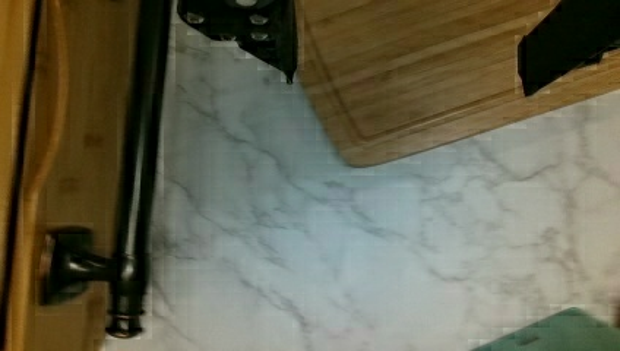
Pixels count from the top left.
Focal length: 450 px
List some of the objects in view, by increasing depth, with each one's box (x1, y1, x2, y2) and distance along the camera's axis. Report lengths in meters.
- wooden drawer: [0, 0, 137, 351], 0.326 m
- wooden cutting board: [298, 0, 620, 167], 0.369 m

